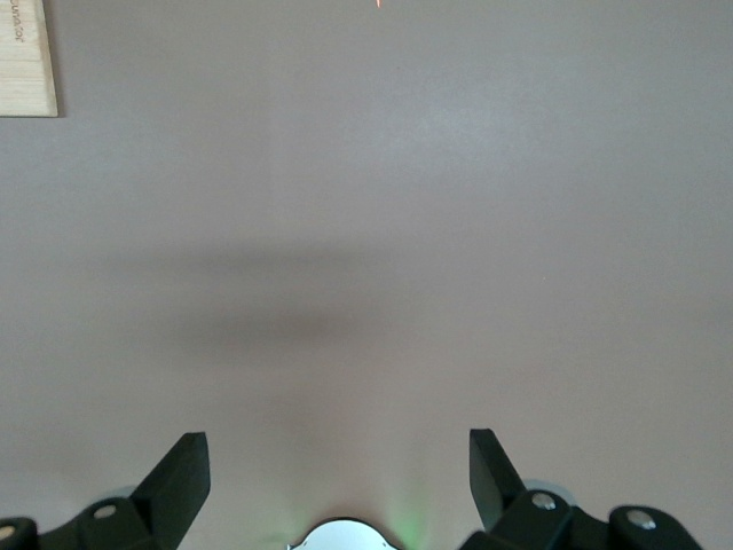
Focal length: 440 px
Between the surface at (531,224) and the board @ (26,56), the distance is 69 centimeters.
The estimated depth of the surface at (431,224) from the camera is 60 centimeters.
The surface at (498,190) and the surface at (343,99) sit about 23 centimeters from each other.
